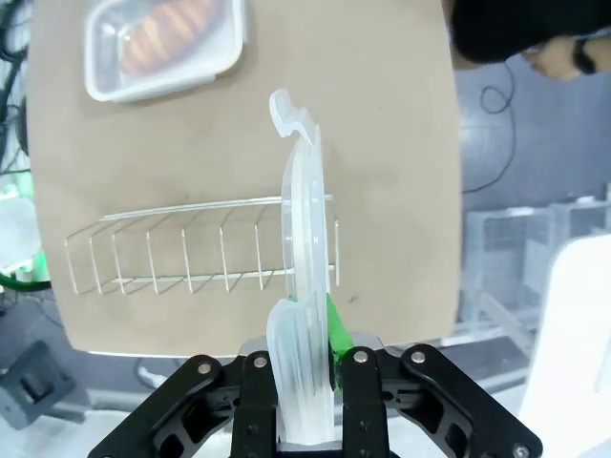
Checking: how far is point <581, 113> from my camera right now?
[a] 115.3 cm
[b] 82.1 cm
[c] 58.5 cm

a

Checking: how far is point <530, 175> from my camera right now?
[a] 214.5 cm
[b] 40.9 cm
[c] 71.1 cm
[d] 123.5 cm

d

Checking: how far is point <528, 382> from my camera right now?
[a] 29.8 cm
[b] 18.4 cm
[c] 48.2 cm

c

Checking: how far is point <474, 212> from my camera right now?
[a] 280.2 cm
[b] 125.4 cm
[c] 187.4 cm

b

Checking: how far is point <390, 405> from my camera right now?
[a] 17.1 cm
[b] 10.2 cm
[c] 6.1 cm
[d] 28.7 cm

b

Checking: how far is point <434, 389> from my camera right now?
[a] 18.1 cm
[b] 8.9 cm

b

